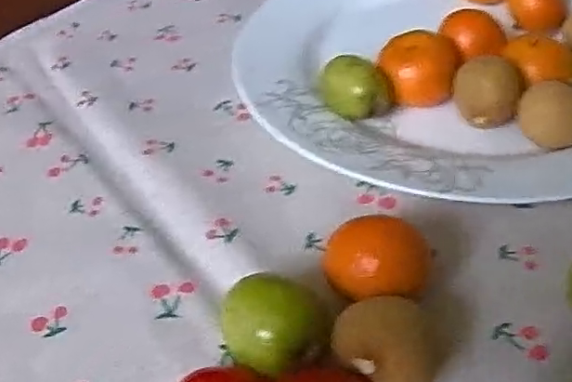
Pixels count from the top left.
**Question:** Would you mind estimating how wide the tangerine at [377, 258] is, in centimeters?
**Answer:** My estimate is 3.3 cm.

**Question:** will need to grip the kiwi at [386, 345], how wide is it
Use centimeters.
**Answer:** 3.1 cm, roughly.

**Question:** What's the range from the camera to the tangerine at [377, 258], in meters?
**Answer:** I'd estimate 0.200 m.

